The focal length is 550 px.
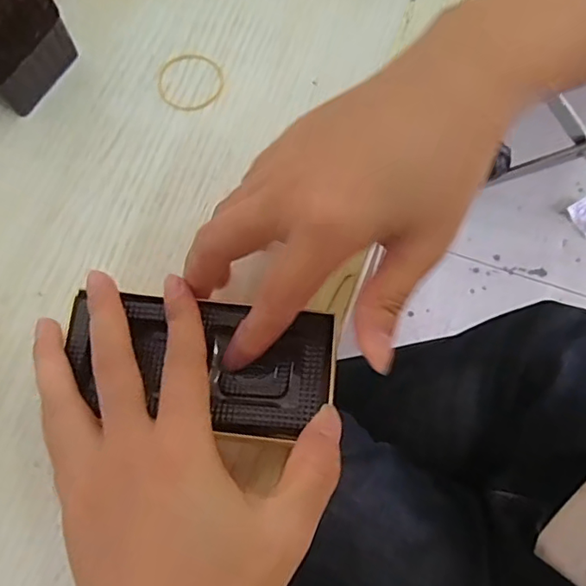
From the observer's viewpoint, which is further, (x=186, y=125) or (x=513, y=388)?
(x=513, y=388)

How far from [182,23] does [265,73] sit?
5.8 cm

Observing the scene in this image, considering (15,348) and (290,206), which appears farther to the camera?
(15,348)

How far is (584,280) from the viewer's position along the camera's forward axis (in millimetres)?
996

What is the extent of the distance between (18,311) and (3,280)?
0.78 inches

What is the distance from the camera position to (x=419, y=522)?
13.31 inches

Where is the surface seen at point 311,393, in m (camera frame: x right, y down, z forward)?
(0.007, 0.041, 0.215)

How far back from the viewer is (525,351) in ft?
1.348

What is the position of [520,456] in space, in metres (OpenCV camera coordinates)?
(0.156, 0.113, 0.364)

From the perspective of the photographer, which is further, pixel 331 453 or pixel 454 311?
pixel 454 311

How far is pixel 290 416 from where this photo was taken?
21.1 centimetres

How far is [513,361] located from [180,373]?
0.287 meters

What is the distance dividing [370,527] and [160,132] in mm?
258

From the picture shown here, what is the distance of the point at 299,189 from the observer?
202 mm

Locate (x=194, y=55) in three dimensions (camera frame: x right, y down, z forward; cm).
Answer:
(-5.3, -12.7, 31.1)

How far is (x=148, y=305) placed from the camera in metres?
0.235

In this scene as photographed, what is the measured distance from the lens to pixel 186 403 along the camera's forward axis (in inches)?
8.03

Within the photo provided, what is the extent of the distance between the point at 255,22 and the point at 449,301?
0.788 metres

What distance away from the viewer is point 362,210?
0.630 ft

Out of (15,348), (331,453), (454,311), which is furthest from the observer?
(454,311)

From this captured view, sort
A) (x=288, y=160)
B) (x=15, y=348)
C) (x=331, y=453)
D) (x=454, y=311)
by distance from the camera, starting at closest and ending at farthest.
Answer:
(x=331, y=453) → (x=288, y=160) → (x=15, y=348) → (x=454, y=311)

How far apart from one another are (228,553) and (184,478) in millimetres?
30

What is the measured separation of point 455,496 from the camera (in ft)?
1.212
